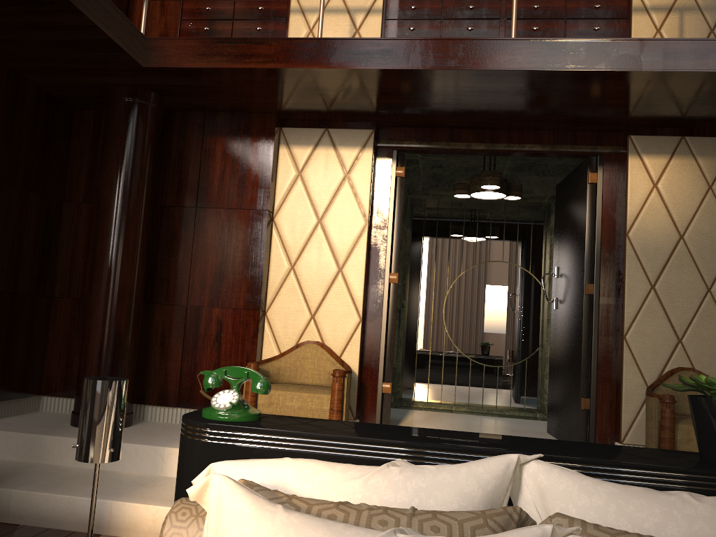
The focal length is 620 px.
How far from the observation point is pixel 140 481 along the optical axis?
9.47ft

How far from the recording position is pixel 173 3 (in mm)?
4157

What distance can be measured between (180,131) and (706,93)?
2.97m

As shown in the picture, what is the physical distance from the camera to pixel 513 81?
10.2 ft

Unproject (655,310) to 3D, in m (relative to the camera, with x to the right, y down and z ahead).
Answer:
(1.67, 0.23, 3.49)

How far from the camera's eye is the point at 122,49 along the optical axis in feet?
10.0

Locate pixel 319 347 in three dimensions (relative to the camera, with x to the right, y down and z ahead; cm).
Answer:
(-22, 46, 362)

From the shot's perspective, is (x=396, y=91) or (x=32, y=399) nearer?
(x=396, y=91)

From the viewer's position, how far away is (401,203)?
3.93m

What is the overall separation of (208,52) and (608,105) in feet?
7.05

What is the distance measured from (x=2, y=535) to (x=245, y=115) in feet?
8.34

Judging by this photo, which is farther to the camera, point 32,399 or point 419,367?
point 419,367

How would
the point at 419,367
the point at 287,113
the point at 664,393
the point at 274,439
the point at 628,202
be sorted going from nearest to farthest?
the point at 274,439 → the point at 664,393 → the point at 628,202 → the point at 287,113 → the point at 419,367

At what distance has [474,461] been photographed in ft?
4.06

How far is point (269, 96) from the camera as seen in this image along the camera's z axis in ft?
11.7

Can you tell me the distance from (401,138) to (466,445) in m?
2.79

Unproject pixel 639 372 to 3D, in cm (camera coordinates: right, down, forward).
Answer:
(158, 58, 347)

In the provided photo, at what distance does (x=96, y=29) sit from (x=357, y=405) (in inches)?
95.5

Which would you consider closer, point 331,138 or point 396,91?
point 396,91

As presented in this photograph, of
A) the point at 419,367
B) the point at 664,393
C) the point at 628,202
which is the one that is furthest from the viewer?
the point at 419,367

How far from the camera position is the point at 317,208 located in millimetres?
3818

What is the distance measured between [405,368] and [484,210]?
62.6 inches

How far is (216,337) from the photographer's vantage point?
3.72 m
